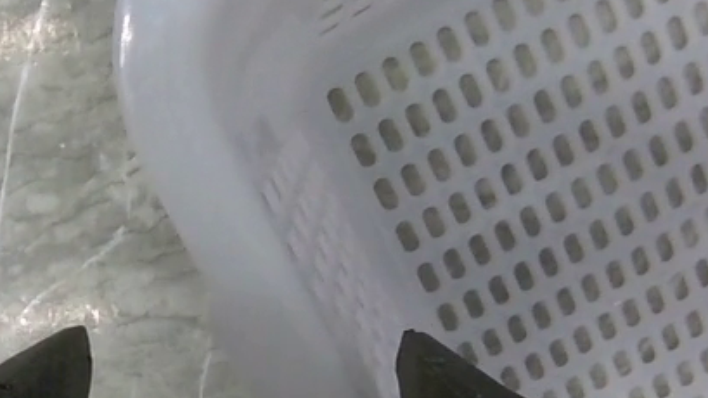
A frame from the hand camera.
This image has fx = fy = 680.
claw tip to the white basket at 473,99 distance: 117 millimetres
